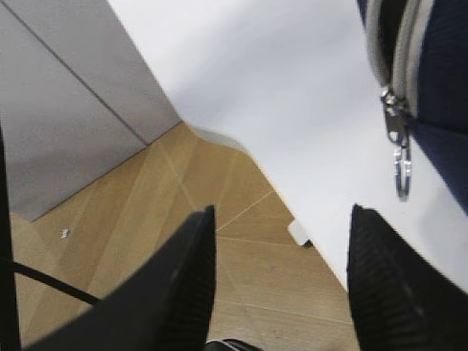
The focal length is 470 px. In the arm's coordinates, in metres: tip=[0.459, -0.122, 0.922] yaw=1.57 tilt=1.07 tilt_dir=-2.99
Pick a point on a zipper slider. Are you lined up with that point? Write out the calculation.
Zipper slider: pixel (393, 106)
Going straight down, the gripper lands at: (348, 342)
Offset right in the image ≈ 0.036 m
Offset up in the image ≈ 0.053 m
Image right, in the arm's axes = (cos(yaw), sin(yaw)) = (cos(1.57), sin(1.57)) = (0.001, 1.000)
Image up, in the arm's axes = (-sin(yaw), cos(yaw)) = (-1.000, 0.001)
Move = offset right × image right + offset up × image up = 0.036 × (0.001, 1.000) + 0.053 × (-1.000, 0.001) = (-0.053, 0.036) m
Target = tip + move = (0.459, -0.122) + (-0.053, 0.036) = (0.406, -0.086) m
Length of the move = √((-0.053)² + 0.036²) = 0.064 m
Lined up (within 0.02 m)? 0.064 ≥ 0.02, so no
